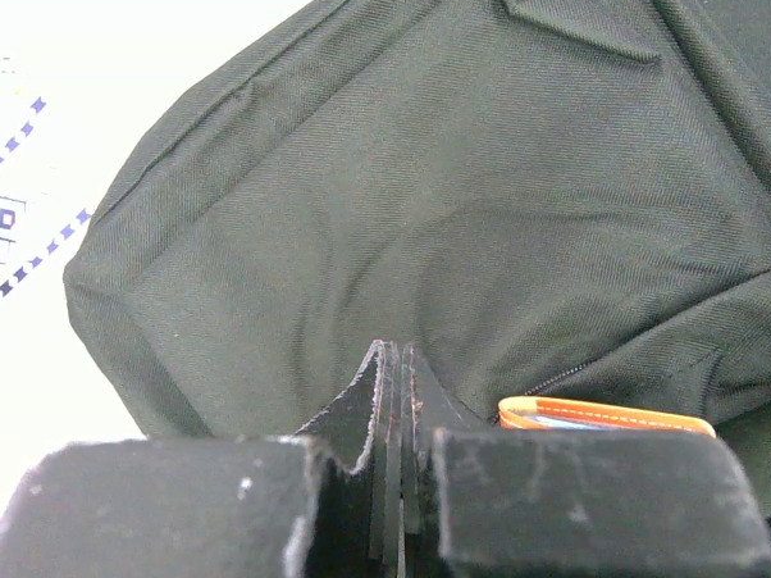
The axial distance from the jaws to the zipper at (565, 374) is 25 millimeters.
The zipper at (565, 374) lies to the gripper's right.
